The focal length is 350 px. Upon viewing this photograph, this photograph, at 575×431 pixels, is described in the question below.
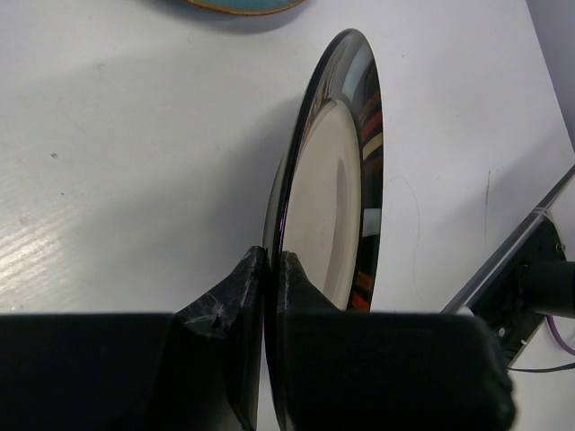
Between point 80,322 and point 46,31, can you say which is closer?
point 80,322

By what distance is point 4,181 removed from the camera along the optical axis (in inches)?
7.54

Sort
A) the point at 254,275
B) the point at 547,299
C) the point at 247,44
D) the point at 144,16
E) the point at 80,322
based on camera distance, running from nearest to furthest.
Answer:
1. the point at 80,322
2. the point at 254,275
3. the point at 144,16
4. the point at 247,44
5. the point at 547,299

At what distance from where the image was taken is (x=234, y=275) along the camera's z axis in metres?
0.112

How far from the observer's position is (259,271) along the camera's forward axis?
11.6 cm

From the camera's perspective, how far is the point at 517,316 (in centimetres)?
41.6

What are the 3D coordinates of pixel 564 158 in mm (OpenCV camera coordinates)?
(411, -90, 518)

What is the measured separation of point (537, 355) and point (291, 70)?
0.464 metres

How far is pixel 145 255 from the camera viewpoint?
0.738 feet

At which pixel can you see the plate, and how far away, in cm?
(337, 197), 22.3 cm

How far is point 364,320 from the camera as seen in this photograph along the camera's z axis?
0.114 feet

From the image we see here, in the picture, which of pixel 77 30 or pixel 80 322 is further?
pixel 77 30

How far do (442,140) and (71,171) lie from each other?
1.135 feet

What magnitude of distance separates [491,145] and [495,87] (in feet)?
0.251

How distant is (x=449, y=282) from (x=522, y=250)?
13.3 centimetres

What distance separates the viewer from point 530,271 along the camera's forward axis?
1.337ft

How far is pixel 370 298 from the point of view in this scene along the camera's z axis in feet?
0.888

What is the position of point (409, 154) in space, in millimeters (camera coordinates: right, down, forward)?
(121, -64, 351)
